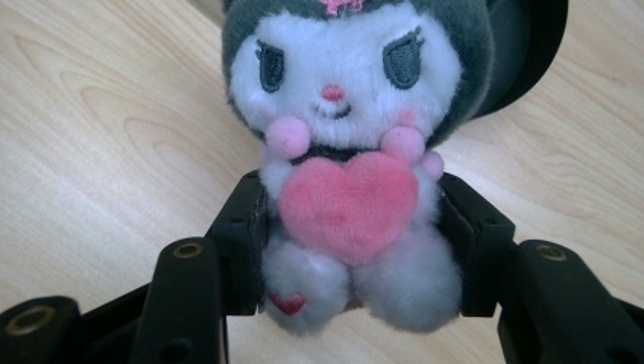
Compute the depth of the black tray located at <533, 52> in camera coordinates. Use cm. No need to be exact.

21 cm.

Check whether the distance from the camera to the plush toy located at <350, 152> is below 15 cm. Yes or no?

Yes.

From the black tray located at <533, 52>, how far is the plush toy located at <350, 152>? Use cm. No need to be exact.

20 cm.

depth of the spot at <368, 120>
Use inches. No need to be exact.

3 in.

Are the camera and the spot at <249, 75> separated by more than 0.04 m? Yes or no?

Yes.

